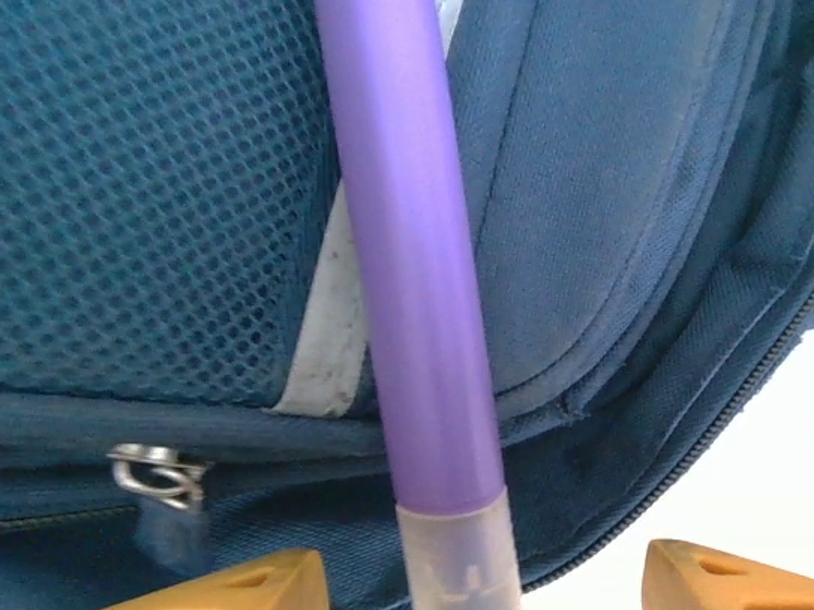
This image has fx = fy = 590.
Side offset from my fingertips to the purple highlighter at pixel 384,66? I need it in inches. That's 0.4 in left.
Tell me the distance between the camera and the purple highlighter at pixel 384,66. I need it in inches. Its depth is about 2.6 in.
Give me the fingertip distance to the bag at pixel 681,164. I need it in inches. My estimate: 3.2 in.
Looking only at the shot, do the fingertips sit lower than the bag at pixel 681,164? Yes.
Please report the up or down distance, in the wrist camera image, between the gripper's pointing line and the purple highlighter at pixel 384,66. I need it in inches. Around 2.9 in up, I think.
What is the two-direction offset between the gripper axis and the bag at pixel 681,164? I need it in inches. It's 1.5 in right and 2.2 in up in the gripper's frame.
